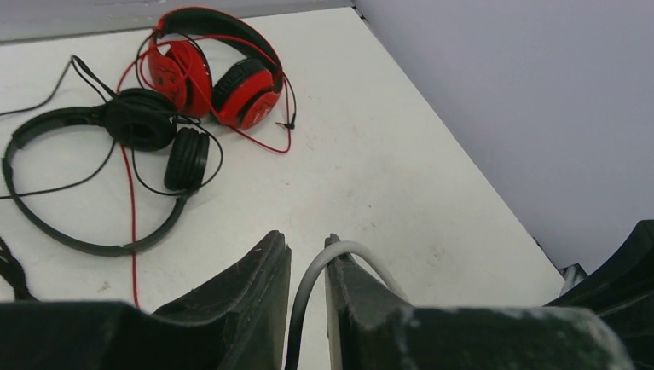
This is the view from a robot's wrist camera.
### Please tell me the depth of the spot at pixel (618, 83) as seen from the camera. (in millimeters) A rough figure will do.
612 millimetres

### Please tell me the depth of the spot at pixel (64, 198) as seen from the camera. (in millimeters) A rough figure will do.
343 millimetres

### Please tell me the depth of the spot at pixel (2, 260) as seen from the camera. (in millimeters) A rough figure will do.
294 millimetres

